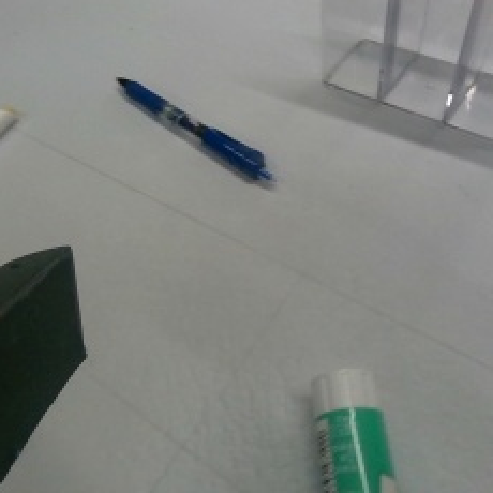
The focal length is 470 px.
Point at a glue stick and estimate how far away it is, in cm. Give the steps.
Location: (354, 455)
Edge pixels: (318, 437), (384, 428)
Apparent size = sqrt((384 - 318)^2 + (437 - 428)^2) = 67 px
Physical size: about 2.3 cm
Depth = focal length * physical size / apparent size = 470 * 2.3 / 67 = 16.1 cm
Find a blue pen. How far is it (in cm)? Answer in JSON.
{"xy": [243, 157], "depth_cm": 26.3}
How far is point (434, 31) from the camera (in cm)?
23.6
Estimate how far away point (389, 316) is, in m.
0.21
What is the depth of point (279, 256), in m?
0.23
